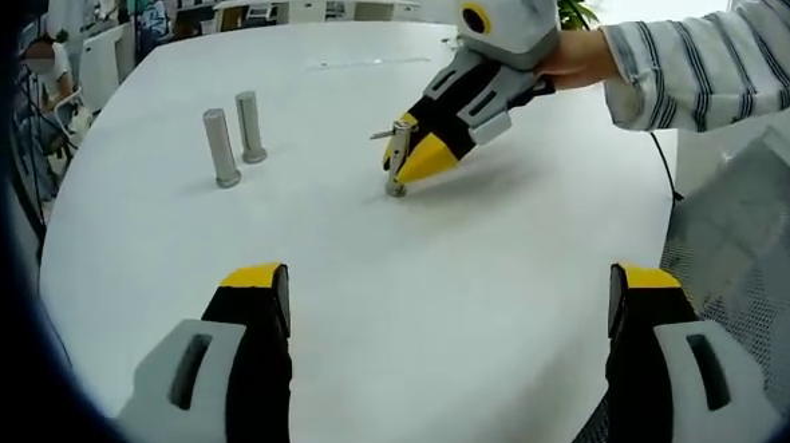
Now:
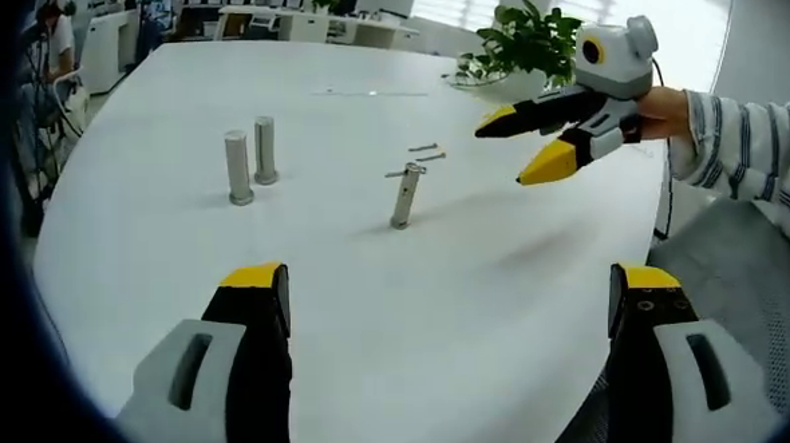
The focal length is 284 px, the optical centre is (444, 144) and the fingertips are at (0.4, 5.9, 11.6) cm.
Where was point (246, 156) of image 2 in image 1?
[227, 134]
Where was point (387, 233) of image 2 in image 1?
[383, 202]
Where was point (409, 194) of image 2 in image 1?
[400, 156]
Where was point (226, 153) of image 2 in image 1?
[207, 133]
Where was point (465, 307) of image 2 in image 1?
[469, 279]
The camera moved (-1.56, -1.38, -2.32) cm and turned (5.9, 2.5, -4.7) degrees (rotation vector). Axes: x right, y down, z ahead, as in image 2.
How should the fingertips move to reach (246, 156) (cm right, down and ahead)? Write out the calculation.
Match in image 1: (227, 134)
Lens distortion: too large to triangulate
Estimated depth ~ 19.8 cm
Right of the camera ~ -16.8 cm
Down from the camera ~ 1.0 cm
Offset = (right, down, depth) - fingertips = (-16.8, 1.0, 19.8) - (0.4, 5.9, 11.6) = (-17.2, -4.9, 8.2) cm
Between the fingers? no
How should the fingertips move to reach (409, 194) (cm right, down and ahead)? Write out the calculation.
Match in image 1: (400, 156)
Lens distortion: small
Corrected for the turn = (400, 156) rotated by (-5.9, -2.5, 4.7) degrees = (385, 181)
Disparity in x = 385 - 409 = -24 px
Pixels from centre = 385 - 444 = -59 px
Depth = (focal length * move right - pixels from centre * move ahead) / disparity = (284 * (-1.56) - (-59) * (-2.32)) / (-24) = (-443.04 - 136.88) / (-24) = -579.92 / (-24) = 24.2 cm
Right of the camera ~ -3.1 cm
Down from the camera ~ 4.4 cm
Offset = (right, down, depth) - fingertips = (-3.1, 4.4, 24.2) - (0.4, 5.9, 11.6) = (-3.5, -1.5, 12.6) cm
Between the fingers? no
